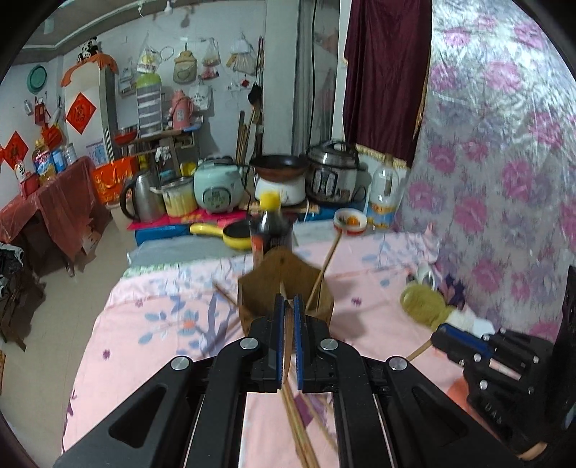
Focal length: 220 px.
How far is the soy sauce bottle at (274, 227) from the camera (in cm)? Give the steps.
Actual span ~ 7.1 cm
Edges: (250, 230), (292, 226)
Span in the image = sqrt((292 - 250)**2 + (230 - 226)**2) = 42 px
Distance = focal length * actual span / span in the image = 220 * 7.1 / 42 = 37.2 cm
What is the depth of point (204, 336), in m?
0.40
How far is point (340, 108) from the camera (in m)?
1.09
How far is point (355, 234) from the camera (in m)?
0.72
